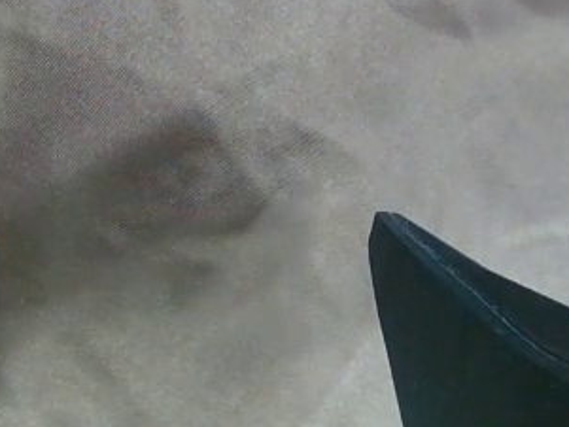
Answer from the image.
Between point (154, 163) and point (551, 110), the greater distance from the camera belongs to point (551, 110).
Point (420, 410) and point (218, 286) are seven centimetres apart.
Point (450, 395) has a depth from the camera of eleven centimetres.
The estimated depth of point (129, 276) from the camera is seventeen centimetres.
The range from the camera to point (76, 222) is sixteen centimetres.
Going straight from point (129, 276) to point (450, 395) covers eight centimetres.
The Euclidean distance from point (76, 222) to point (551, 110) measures thirteen centimetres.
